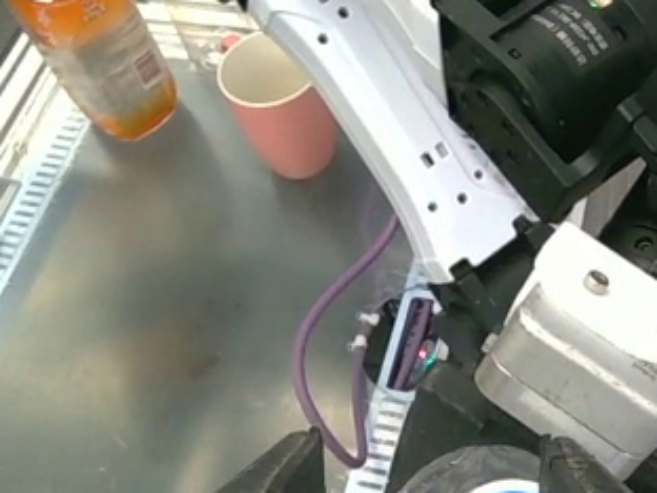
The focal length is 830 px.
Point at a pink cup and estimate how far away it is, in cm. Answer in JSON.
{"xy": [283, 114], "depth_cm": 62.7}
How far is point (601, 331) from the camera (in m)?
0.174
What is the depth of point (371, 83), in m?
0.454
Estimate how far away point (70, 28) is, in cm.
63.4
